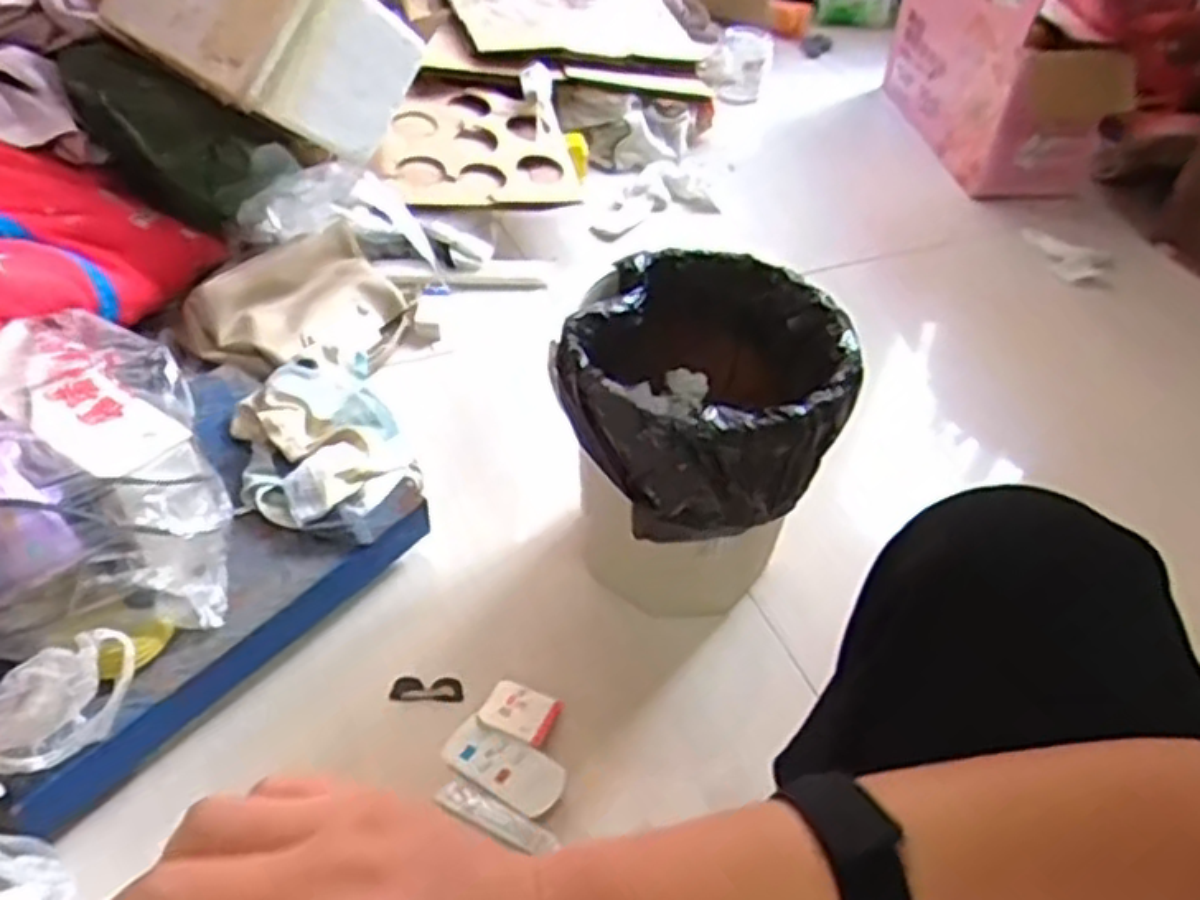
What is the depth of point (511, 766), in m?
0.79
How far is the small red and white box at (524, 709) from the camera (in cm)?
83.4
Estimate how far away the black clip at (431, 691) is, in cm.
85.4
